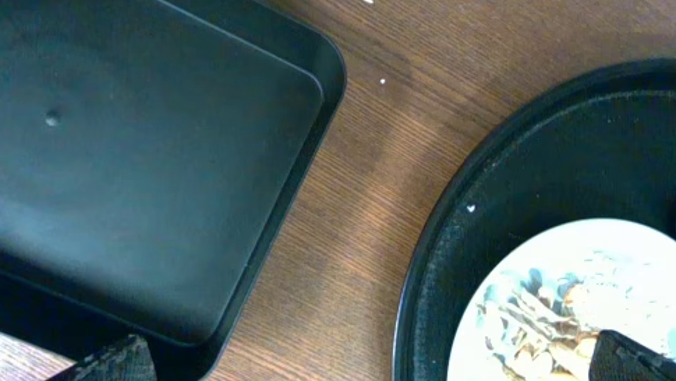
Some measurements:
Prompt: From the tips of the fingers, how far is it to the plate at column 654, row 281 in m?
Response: It measures 0.255 m.

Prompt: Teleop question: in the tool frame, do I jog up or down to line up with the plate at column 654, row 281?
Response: To aim directly at the plate at column 654, row 281, the end effector must shift, in its own frame, down.

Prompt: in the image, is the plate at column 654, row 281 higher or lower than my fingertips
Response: The plate at column 654, row 281 is higher in the image.

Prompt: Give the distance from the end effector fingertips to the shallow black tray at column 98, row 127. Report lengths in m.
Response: About 0.221 m from the shallow black tray at column 98, row 127.

